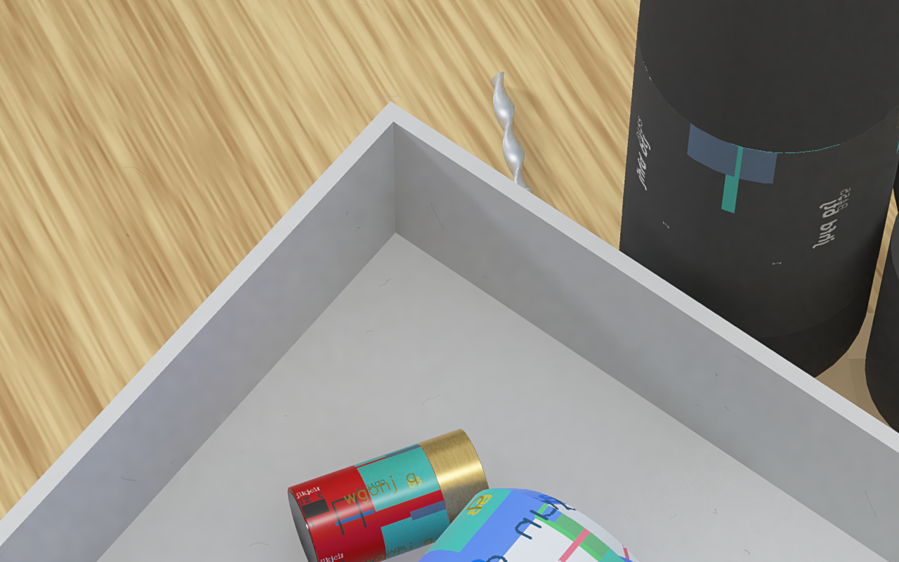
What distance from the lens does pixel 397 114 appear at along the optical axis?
1200 mm

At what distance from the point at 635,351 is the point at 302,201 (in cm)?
12.4

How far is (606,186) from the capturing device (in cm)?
127.4

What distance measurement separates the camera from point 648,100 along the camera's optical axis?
1.121 meters

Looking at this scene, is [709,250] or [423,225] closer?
[709,250]

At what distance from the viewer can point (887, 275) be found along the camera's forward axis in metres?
1.176

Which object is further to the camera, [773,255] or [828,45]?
[773,255]

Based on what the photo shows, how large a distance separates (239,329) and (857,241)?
20.4 centimetres

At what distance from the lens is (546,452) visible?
1.218 m

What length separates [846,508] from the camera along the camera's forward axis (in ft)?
3.903

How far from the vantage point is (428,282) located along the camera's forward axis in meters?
1.251

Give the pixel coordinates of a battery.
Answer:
(387, 501)

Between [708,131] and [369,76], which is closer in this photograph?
[708,131]

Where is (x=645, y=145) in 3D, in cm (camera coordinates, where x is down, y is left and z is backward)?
(-4.3, -6.2, -114.3)

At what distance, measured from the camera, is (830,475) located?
3.869 ft

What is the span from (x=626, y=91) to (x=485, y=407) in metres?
0.140

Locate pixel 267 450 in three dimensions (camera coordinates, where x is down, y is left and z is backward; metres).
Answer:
(0.057, 0.062, -1.218)

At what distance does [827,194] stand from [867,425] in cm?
7.6
